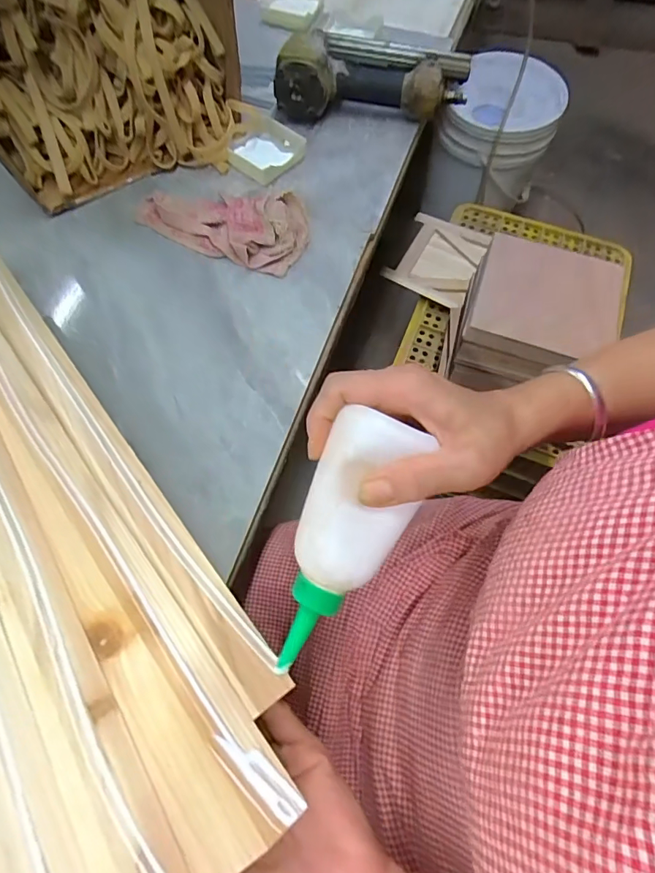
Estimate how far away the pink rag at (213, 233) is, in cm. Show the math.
Opposite edges: (138, 221), (308, 221)
Actual size ≈ 18.0 cm
Apparent size = 308 − 138 = 170 px
Focal length ≈ 460 px
Depth = focal length × actual size / apparent size = 460 × 18.0 / 170 = 48.7 cm
